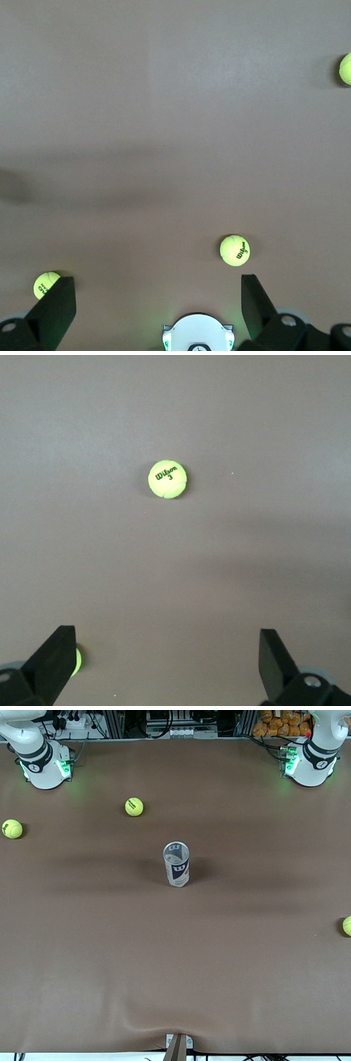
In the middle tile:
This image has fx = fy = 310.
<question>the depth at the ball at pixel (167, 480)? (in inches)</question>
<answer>About 21.3 in</answer>
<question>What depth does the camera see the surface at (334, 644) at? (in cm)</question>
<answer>About 64.0 cm</answer>
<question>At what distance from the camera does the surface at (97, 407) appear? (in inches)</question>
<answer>About 23.1 in</answer>
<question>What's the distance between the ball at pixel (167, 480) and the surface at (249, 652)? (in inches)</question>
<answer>About 15.6 in</answer>
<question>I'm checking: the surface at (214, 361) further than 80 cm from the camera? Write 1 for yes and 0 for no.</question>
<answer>0</answer>
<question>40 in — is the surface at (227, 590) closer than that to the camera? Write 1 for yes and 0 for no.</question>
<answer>1</answer>
